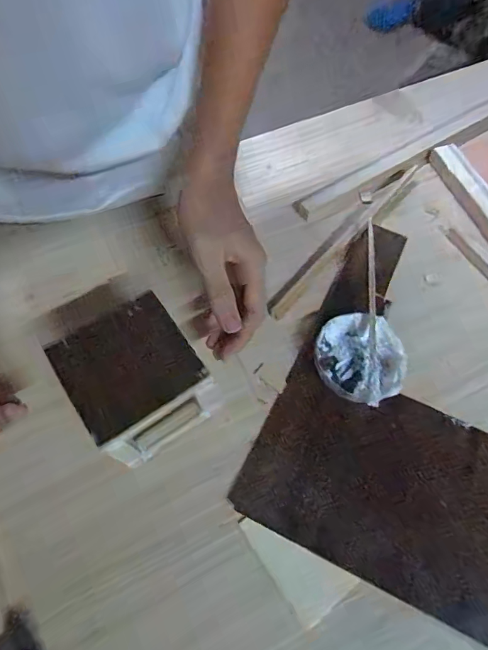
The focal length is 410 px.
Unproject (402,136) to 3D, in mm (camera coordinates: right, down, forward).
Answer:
(230, -274, 589)

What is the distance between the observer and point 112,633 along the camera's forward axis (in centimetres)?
30.8

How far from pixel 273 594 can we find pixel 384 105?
0.628 meters

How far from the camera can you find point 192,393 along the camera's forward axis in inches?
12.11

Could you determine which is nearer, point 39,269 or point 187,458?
point 187,458

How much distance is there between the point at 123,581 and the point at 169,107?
1.271 ft

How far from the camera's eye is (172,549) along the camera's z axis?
339 mm

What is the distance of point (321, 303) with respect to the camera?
1.428ft

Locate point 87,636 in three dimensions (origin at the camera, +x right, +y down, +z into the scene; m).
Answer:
(-0.117, 0.232, 0.302)

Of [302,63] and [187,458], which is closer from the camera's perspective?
[187,458]

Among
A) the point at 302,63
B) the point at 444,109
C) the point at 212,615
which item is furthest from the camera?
the point at 302,63

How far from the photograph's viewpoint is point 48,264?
46.4 cm

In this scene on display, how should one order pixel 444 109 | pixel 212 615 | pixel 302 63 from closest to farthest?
pixel 212 615 < pixel 444 109 < pixel 302 63

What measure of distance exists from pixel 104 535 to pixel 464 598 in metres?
0.285

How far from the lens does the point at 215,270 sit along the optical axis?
0.310 metres

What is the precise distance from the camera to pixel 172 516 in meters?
0.346

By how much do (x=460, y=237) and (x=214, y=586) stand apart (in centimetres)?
44.4

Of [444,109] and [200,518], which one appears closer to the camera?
[200,518]

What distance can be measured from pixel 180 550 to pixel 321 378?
0.637ft

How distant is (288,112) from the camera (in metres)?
0.787

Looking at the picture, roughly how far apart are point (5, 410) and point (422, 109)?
2.044 feet

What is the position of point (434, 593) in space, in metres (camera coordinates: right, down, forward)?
(0.145, 0.205, 0.310)

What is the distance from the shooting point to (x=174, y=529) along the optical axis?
0.343 metres
